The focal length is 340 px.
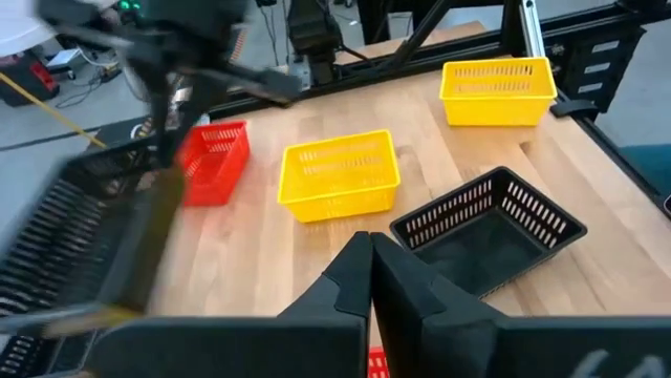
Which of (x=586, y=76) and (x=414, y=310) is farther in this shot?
(x=586, y=76)

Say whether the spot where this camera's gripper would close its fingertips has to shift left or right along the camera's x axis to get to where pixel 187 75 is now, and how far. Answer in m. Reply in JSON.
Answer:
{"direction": "left", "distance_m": 0.121}

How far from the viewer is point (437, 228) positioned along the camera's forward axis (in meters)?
0.40

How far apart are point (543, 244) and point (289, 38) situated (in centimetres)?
52.2

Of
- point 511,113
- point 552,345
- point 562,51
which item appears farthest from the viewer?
point 562,51

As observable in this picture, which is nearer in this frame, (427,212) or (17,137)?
(427,212)

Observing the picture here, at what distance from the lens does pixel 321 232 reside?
447 millimetres

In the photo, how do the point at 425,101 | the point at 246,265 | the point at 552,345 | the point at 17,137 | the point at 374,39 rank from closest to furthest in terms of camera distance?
1. the point at 552,345
2. the point at 246,265
3. the point at 425,101
4. the point at 374,39
5. the point at 17,137

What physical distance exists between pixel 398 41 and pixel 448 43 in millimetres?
133

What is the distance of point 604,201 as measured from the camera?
392 millimetres

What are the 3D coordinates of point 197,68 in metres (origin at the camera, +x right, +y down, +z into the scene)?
(-0.104, -0.091, 0.250)

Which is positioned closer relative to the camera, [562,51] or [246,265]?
[246,265]

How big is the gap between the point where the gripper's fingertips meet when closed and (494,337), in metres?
0.07

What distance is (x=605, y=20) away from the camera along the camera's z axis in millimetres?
636

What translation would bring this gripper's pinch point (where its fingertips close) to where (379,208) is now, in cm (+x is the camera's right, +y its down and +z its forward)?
(4.2, 0.1, 32.9)

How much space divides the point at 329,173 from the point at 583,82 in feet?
1.93

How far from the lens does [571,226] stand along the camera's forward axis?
325 millimetres

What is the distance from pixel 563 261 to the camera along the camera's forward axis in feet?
1.16

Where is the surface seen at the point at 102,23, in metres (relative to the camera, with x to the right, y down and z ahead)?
(-0.160, -0.114, 0.227)

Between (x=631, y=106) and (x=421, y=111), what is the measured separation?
6.014ft

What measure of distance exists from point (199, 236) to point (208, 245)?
2.5 cm

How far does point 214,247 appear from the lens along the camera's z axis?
0.47 m

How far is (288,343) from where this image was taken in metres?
0.04

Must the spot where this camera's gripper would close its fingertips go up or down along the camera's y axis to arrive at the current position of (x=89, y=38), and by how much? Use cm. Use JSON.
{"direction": "up", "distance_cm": 12.4}

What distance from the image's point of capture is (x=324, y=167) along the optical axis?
50.7 centimetres

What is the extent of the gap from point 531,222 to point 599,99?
546 millimetres

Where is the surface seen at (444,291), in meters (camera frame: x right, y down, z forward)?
(0.021, 0.019, 0.066)
